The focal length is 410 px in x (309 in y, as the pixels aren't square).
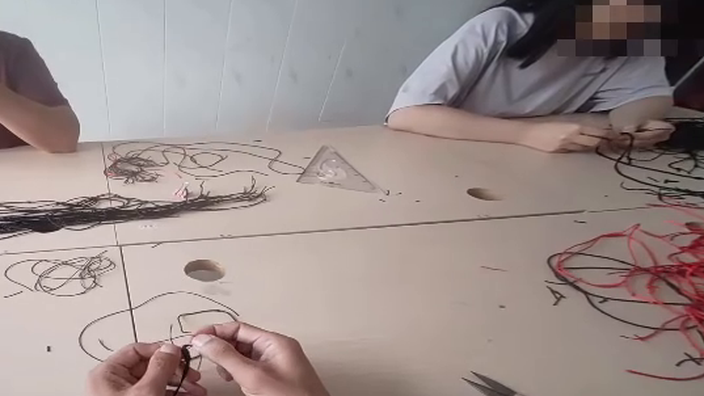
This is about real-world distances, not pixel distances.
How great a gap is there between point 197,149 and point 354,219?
0.404m

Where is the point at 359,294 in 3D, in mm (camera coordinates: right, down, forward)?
(16, 142, 516)

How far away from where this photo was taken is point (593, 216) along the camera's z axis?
83.7 cm

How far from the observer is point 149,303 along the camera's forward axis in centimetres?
40.4

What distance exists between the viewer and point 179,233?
0.558m

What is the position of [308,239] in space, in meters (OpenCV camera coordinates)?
(-0.050, 0.071, 0.617)

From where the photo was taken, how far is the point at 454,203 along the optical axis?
2.667 ft

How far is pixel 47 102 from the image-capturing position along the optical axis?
743 mm

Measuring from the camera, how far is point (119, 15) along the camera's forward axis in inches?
61.88

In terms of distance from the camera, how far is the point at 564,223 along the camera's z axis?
802 mm

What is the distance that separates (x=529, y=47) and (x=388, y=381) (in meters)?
0.996

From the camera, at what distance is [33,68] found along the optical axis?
74.9cm

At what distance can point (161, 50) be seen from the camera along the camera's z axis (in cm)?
173.1

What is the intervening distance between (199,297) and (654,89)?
119.1 centimetres

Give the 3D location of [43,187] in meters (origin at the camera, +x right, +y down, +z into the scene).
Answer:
(-0.487, -0.053, 0.606)

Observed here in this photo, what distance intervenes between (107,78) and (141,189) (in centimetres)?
134.6

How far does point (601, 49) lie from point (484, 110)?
7.61 inches
